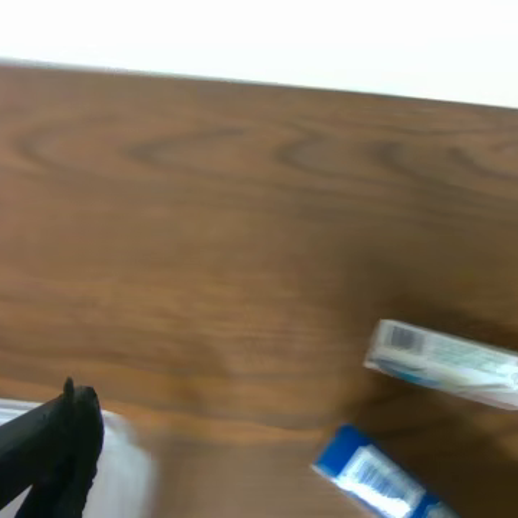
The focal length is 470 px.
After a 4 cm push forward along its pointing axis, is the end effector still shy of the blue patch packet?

yep

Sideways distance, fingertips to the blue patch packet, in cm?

1.2 cm right

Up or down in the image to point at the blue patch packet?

down

